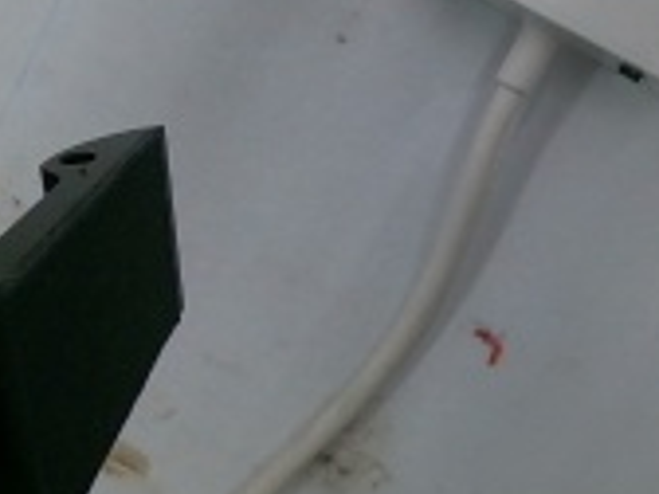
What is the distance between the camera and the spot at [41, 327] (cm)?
It's about 8.0 centimeters away.
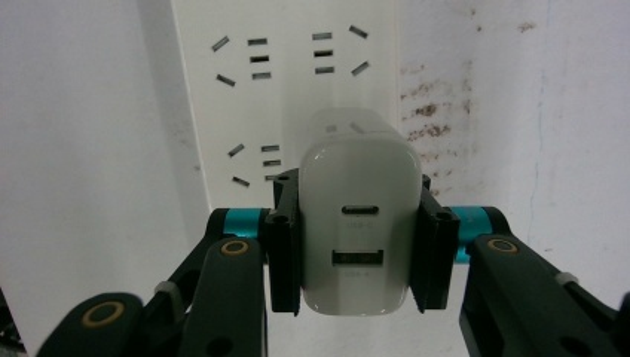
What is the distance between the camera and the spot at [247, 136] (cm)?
It's about 13.5 centimeters away.
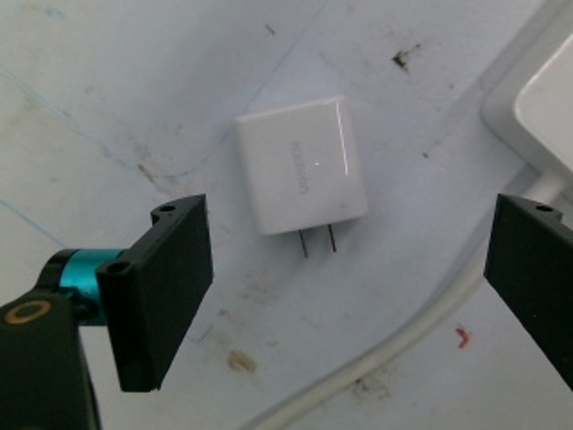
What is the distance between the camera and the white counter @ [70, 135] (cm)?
It's about 18.6 centimeters away.
